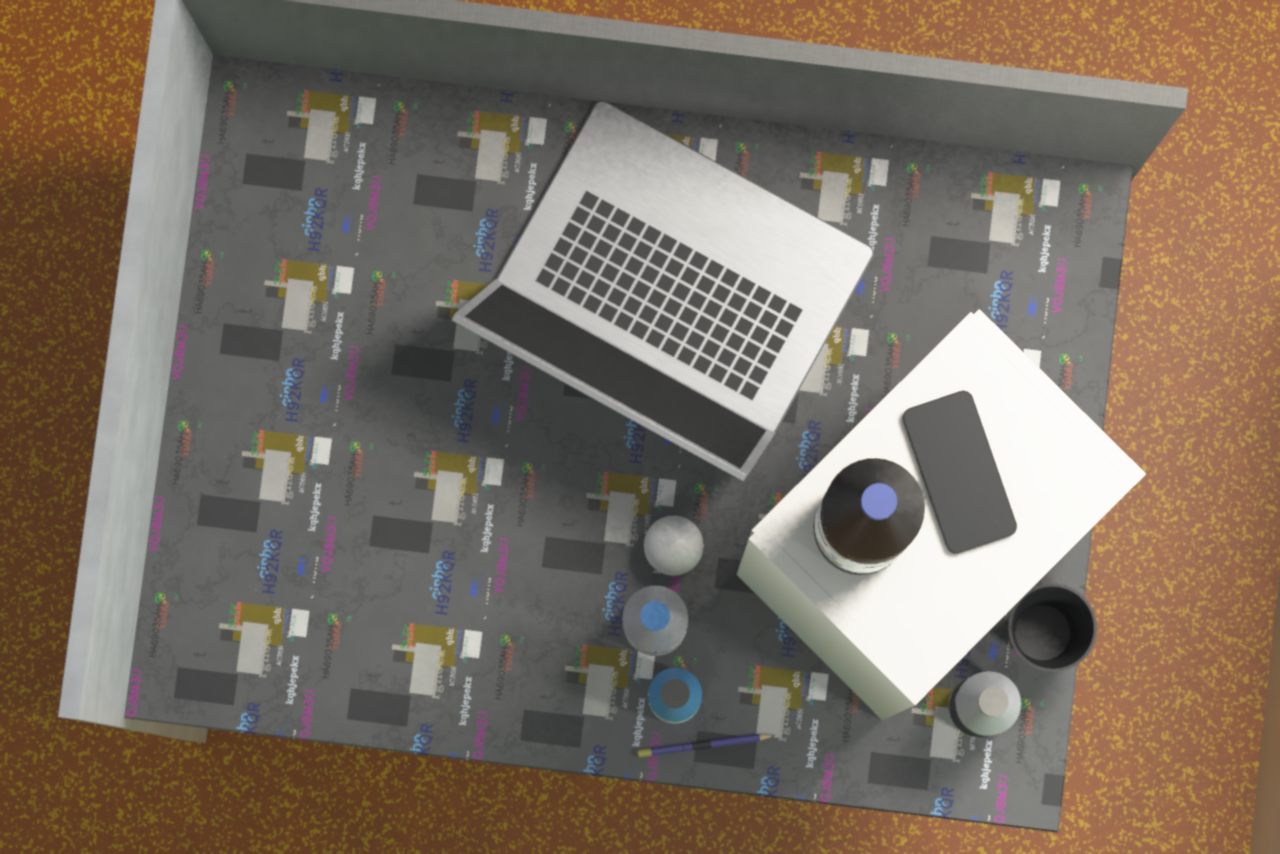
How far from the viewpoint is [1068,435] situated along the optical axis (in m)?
3.776

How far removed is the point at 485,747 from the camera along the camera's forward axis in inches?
168.90

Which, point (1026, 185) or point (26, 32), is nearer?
point (1026, 185)

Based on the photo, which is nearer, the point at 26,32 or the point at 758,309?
the point at 758,309

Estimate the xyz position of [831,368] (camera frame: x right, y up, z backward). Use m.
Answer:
(0.203, 0.062, -4.328)

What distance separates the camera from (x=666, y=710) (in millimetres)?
4189

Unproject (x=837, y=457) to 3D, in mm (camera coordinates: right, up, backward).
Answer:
(183, -28, -3774)

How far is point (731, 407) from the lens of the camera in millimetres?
4312

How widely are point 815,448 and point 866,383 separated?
0.088m

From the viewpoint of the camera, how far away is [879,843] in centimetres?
507.7

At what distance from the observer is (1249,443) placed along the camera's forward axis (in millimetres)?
5124

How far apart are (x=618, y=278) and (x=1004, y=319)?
0.412 meters

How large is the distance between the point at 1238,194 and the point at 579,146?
45.53 inches

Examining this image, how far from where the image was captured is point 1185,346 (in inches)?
202.22

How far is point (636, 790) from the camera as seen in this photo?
5.084m

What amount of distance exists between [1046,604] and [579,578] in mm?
492
